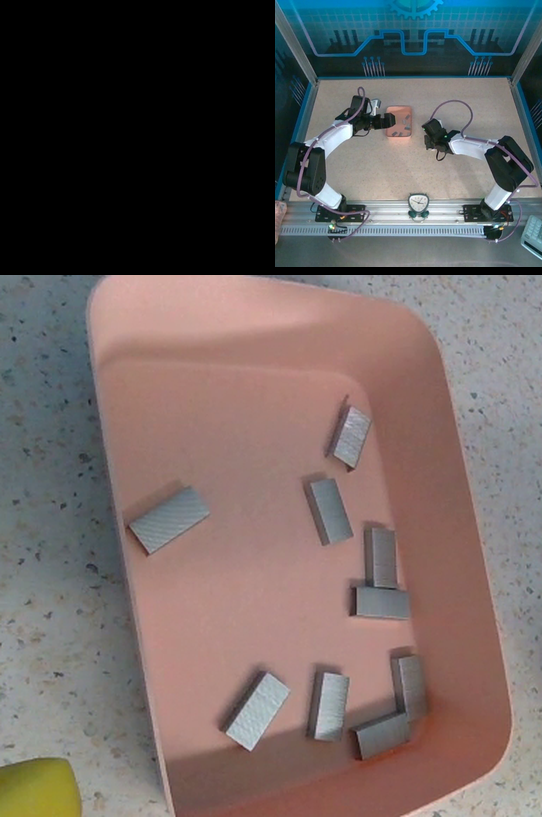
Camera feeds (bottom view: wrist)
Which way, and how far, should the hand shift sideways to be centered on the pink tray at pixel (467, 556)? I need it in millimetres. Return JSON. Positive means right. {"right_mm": 49}
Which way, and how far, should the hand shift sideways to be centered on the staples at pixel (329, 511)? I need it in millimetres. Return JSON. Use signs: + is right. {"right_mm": -5}
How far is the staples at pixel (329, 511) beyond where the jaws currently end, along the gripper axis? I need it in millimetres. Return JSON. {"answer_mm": 146}
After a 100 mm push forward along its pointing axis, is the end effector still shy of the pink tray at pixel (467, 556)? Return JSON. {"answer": true}
